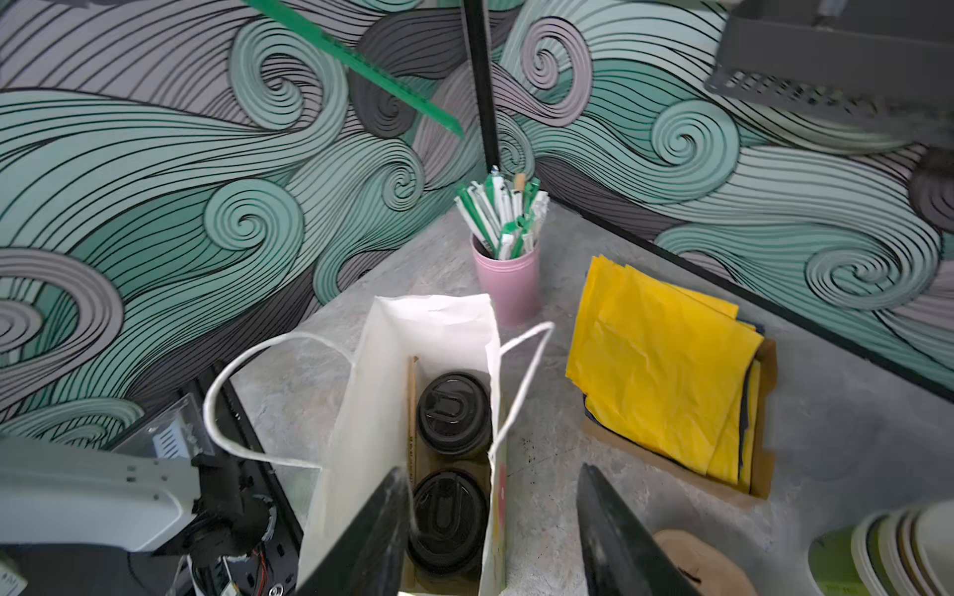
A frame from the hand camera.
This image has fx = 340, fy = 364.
To bring the tool in line with the pink cup, nudge it right.
Measured along the approach axis, the fingertips are short of the pink cup by 16 inches.
